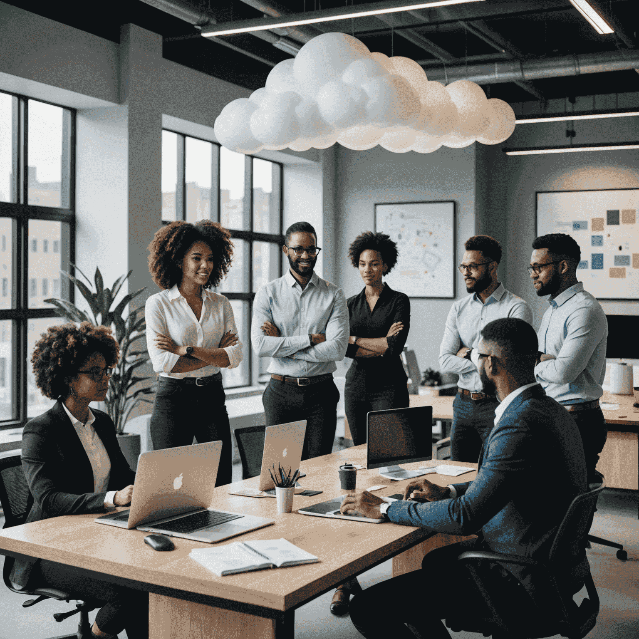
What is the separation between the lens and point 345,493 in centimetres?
291

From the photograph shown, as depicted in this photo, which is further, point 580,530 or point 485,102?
point 485,102

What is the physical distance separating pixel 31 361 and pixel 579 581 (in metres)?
1.99

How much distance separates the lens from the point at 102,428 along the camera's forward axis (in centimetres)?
277

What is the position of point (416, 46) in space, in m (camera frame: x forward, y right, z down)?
(6.97, 0.90, -2.54)

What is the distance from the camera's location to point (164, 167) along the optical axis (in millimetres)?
6758

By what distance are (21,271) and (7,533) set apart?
3553 mm

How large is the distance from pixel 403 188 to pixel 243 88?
2146 mm

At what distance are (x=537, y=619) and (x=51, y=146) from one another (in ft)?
16.1

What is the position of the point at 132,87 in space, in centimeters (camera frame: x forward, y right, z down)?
(561, -141, -174)

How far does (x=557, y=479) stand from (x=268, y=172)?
6.45 m

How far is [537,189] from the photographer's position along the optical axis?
27.9 feet

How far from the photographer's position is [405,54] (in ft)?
23.3

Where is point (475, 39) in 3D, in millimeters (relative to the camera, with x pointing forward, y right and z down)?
(6844, 1425, -2559)

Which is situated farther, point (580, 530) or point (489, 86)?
point (489, 86)

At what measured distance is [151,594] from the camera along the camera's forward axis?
2070 mm

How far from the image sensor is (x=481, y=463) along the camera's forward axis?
2.37 meters

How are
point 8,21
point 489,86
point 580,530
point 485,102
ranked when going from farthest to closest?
point 489,86 → point 8,21 → point 485,102 → point 580,530

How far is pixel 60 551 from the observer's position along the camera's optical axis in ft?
6.99

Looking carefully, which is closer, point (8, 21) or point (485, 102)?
point (485, 102)

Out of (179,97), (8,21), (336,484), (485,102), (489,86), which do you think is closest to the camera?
(336,484)

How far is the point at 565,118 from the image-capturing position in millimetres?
6391

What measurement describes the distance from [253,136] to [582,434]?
7.23 ft
